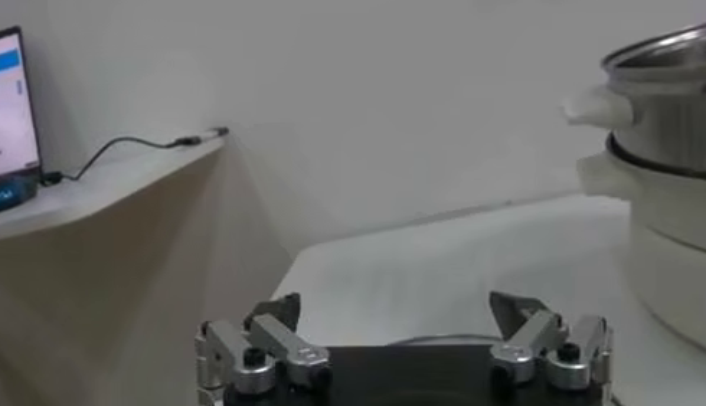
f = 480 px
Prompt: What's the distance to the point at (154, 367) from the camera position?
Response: 992 millimeters

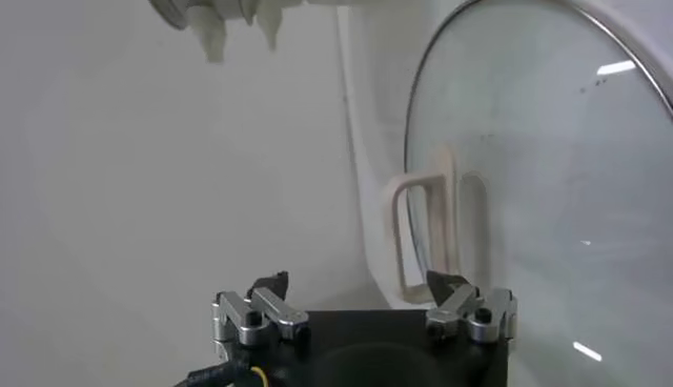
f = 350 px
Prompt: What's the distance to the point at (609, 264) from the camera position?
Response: 151 millimeters

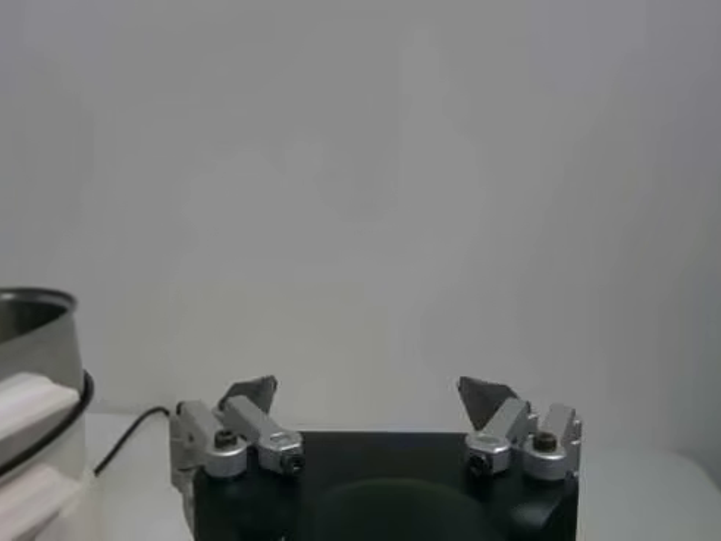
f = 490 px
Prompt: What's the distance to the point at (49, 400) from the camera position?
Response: 260 millimeters

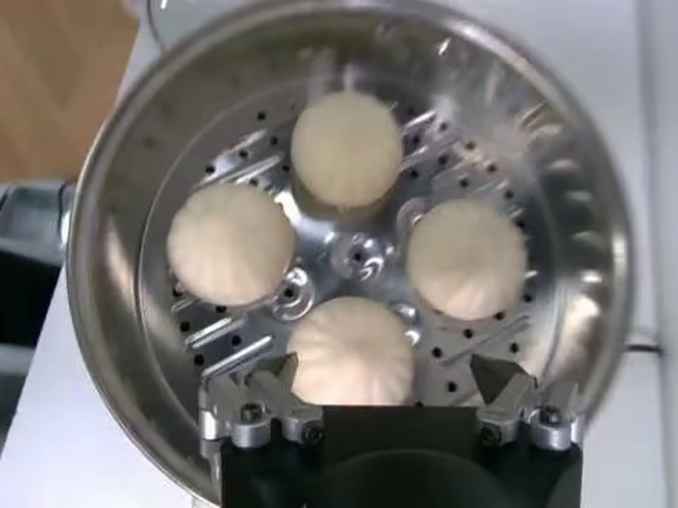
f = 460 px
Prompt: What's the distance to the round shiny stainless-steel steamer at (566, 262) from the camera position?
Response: 273 millimeters

